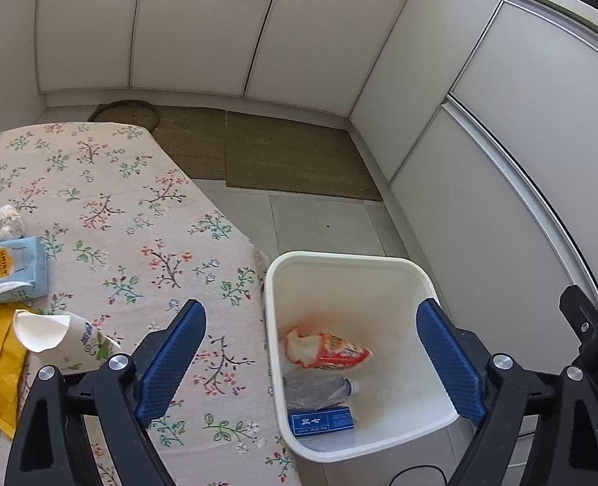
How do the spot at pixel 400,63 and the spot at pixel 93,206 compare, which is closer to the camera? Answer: The spot at pixel 93,206
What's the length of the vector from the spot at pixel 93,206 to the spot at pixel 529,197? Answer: 0.652 metres
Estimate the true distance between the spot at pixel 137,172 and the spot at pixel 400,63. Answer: 0.776 metres
